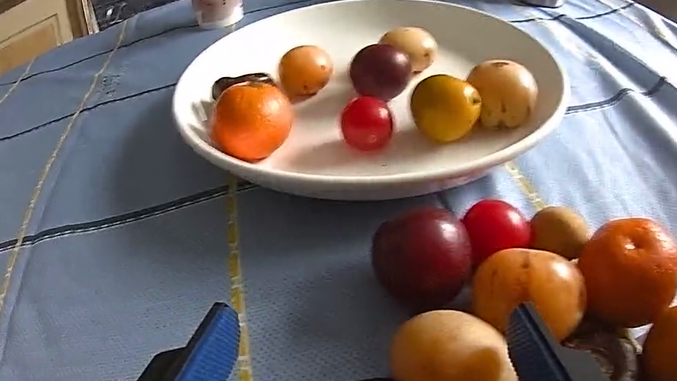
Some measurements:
**If a printer prints this photo starting from its bottom edge, which of the small red fruit seen at (366, 122) or the tan fruit seen at (452, 379) gets printed first?**
The tan fruit.

**Is it correct to say that the small red fruit seen at (366, 122) sits farther from the camera than the tan fruit seen at (452, 379)?**
Yes.

**If the lens is focused on the tan fruit seen at (452, 379), should I tell the photographer to turn the focus nearer or farther to sharpen the small red fruit seen at (366, 122)?**
Farther.

**If you pull the tan fruit seen at (452, 379) toward the centre of the photo, on which side of it are you, left or right?**
Left.

